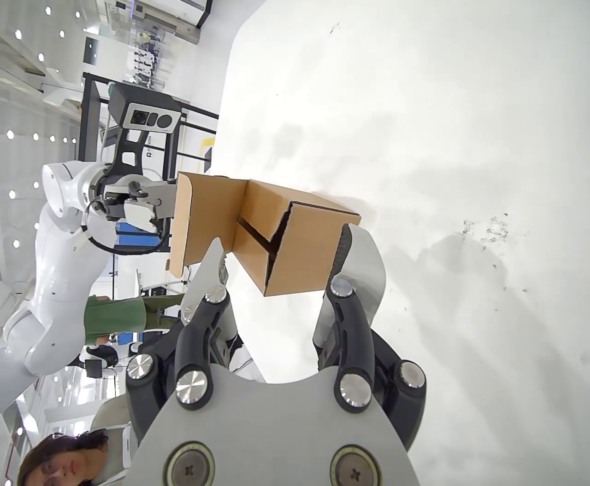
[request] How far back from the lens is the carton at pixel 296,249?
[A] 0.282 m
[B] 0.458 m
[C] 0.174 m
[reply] C
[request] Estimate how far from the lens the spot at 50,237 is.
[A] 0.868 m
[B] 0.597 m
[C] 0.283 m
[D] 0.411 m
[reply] C
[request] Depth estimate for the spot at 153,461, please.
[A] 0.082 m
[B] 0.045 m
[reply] B
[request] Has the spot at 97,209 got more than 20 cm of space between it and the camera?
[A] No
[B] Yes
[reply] B
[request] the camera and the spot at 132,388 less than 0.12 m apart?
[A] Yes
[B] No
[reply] A
